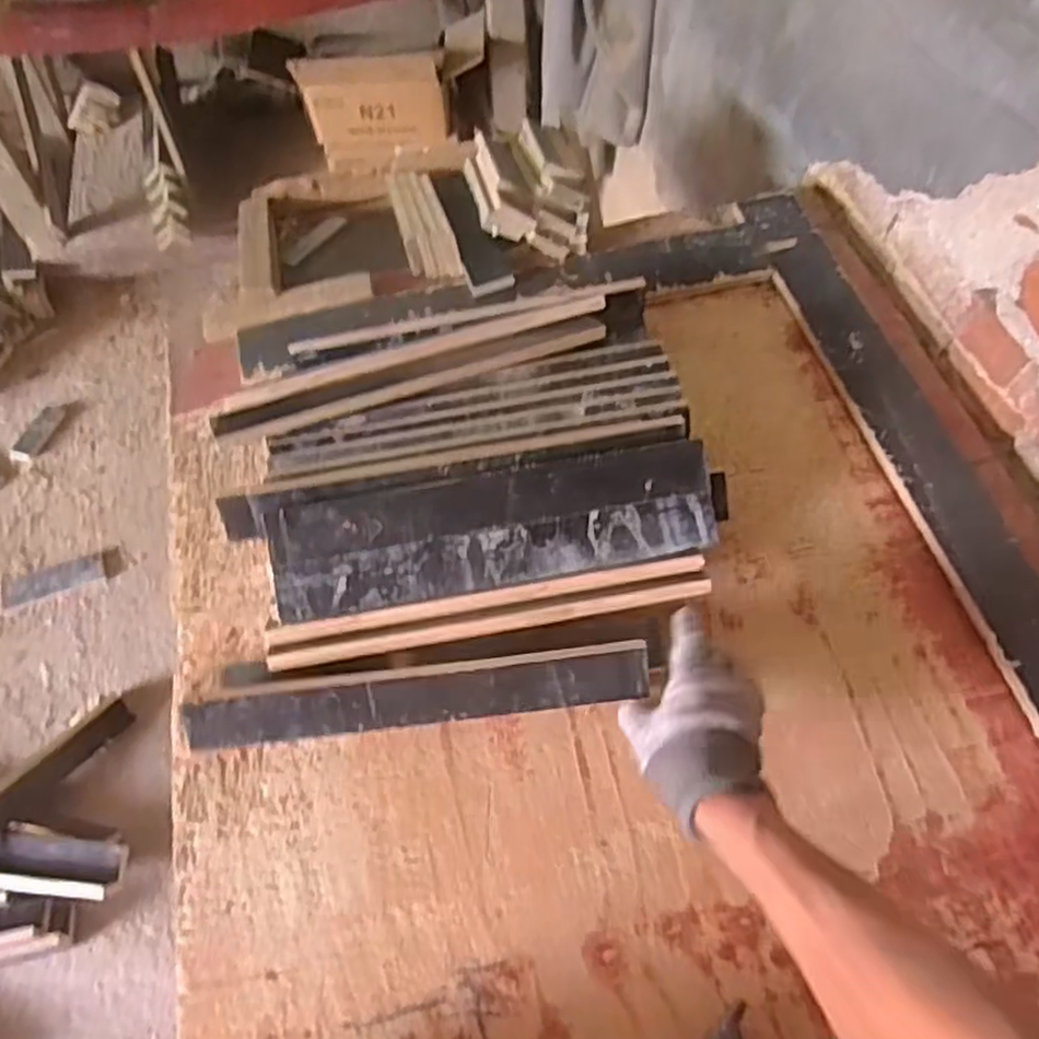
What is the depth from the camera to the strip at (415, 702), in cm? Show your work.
Edge pixels: (182, 722), (650, 669)
True size parallel to the image plane ≈ 37.9 cm
Size in the image = √((650 - 182)² + (722 - 669)²) = 471 px
Focal length ≈ 800 px
Distance from the camera = focal length · true size / size in the image = 800 · 37.9 / 471 = 64.4 cm
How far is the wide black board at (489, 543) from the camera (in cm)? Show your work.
Edge pixels: (272, 570), (709, 491)
True size parallel to the image plane ≈ 37.4 cm
Size in the image = √((709 - 272)² + (570 - 491)²) = 444 px
Distance from the camera = focal length · true size / size in the image = 800 · 37.4 / 444 = 67.4 cm
